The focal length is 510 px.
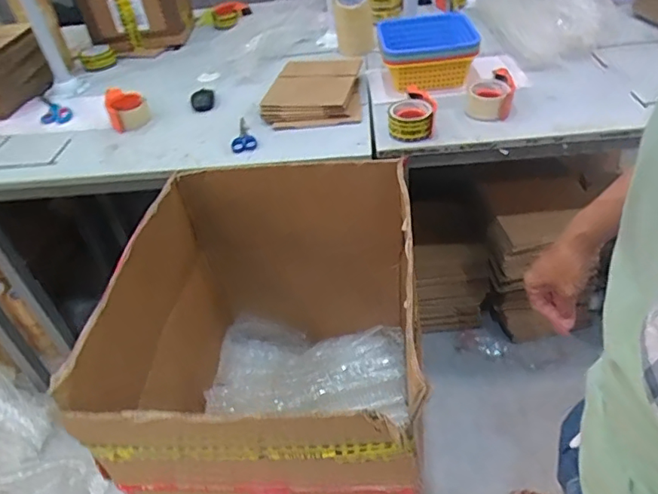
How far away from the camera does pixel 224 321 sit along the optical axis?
1.360 m

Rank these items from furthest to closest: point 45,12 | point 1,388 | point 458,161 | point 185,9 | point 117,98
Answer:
point 185,9 → point 45,12 → point 1,388 → point 117,98 → point 458,161

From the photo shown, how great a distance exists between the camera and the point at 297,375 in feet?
4.435

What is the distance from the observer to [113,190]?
3.715 feet

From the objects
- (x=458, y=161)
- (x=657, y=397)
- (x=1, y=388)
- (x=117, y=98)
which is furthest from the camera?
(x=1, y=388)

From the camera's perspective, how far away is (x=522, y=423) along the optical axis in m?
1.374

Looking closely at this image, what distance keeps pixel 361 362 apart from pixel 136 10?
4.190ft

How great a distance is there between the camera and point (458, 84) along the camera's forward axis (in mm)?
1235

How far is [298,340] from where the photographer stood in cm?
147.7

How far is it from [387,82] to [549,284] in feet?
2.970

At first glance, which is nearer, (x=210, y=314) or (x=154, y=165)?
(x=154, y=165)

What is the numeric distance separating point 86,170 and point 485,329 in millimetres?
1196

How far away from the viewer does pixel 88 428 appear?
0.672 metres

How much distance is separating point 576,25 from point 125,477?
1419 mm

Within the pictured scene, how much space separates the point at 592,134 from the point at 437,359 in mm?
811

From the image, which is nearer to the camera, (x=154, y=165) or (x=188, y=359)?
(x=154, y=165)

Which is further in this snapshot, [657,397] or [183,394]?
[183,394]

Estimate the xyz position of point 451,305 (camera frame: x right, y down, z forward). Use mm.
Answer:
(378, 179, 1576)

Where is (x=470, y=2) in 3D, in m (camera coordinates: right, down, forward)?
(0.472, -0.813, 1.721)

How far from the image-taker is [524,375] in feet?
4.838

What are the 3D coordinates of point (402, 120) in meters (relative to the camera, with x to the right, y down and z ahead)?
(0.153, -0.262, 1.069)

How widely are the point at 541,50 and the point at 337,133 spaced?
58.4 centimetres

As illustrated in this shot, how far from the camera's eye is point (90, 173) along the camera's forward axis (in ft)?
3.561
